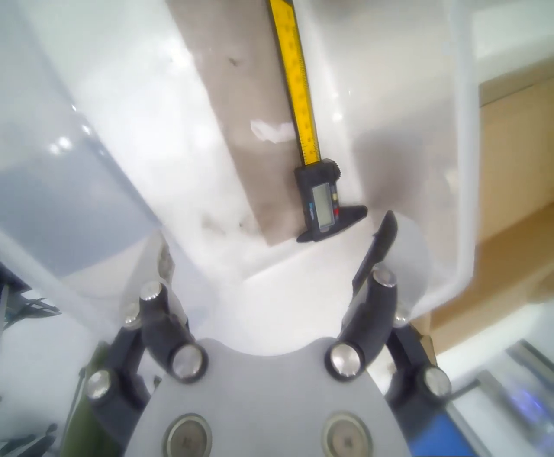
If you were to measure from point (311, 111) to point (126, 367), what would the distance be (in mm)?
172

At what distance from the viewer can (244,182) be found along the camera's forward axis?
17.3 centimetres

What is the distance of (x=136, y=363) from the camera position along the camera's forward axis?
6.7cm

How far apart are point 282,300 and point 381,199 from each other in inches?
6.09

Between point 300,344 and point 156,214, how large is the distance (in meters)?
0.254

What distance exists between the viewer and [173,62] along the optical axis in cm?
13.1

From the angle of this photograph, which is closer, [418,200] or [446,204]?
[446,204]

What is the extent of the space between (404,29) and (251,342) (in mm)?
351

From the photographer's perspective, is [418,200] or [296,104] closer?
[296,104]

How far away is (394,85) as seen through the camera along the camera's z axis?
16.0 cm

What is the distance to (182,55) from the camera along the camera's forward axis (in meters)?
0.130

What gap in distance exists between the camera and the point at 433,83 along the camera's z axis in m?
0.163

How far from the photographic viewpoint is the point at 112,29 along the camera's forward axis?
11.7cm

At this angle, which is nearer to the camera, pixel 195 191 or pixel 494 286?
pixel 195 191

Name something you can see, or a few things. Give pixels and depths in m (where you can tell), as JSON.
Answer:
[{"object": "shallow translucent tray", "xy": [465, 129]}, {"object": "digital caliper", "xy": [319, 204], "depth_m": 0.175}]

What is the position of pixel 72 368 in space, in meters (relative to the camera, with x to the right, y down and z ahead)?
(-1.215, 0.908, 1.179)

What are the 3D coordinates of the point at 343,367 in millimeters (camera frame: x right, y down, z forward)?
(19, 38, 53)

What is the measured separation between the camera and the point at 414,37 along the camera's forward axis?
0.146 m
